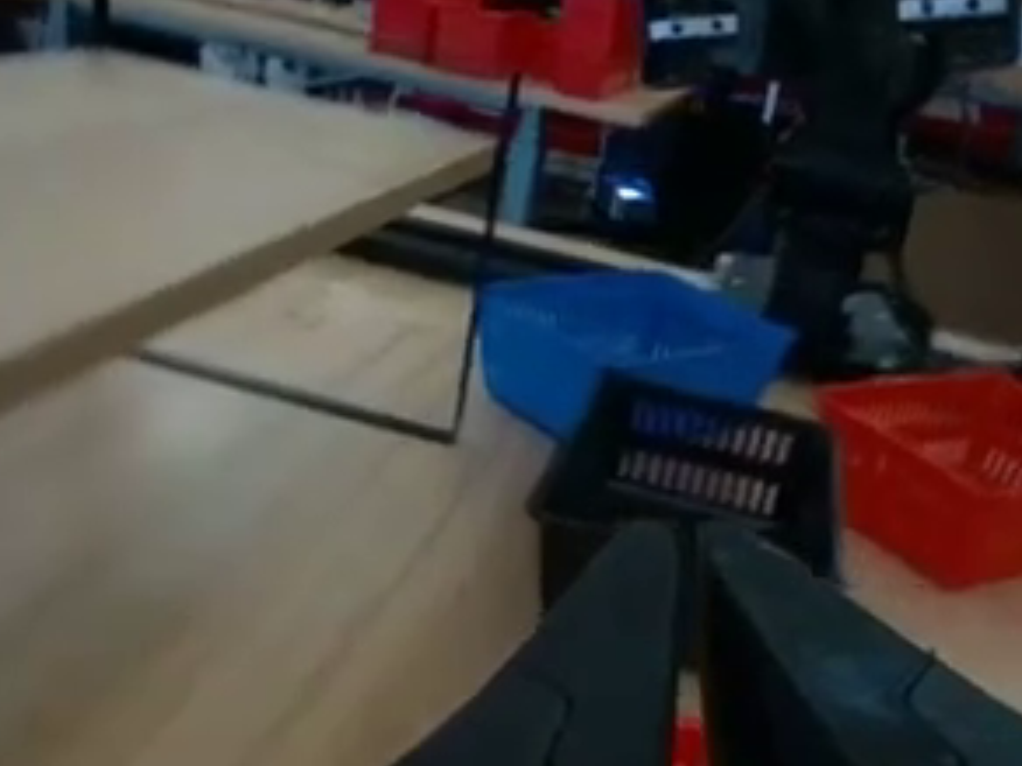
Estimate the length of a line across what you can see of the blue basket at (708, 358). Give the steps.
Actual size ≈ 17.3 cm
Edge pixels: (485, 362), (788, 335)
Size in the image = sqrt((788 - 485)^2 + (362 - 335)^2) = 304 px
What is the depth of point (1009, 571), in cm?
52.7
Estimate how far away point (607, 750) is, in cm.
6.4
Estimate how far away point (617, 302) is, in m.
0.668
